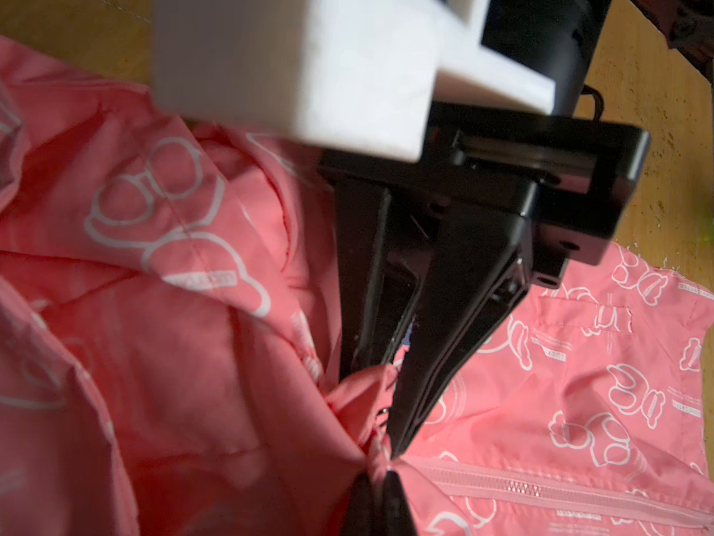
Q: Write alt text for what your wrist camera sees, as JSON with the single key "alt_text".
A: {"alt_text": "Black gripper jaws pinching a fold of pink printed fabric on a wooden-looking surface"}
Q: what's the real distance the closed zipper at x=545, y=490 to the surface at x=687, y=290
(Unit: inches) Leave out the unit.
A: 9.0
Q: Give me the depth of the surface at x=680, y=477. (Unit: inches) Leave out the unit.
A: 9.5
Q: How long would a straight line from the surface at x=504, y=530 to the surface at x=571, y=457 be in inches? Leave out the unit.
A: 2.2
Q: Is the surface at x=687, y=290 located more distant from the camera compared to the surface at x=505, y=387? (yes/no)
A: yes
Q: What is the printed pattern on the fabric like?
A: It has white outlined cartoon-like shapes with rounded loops, along with small strips of lettering.
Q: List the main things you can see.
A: Pink printed fabric, a zipper, black gripper jaws, a white block-like part, a wooden-looking surface
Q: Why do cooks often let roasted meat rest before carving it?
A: Resting helps the meat hold on to more of its juices when it is cut.
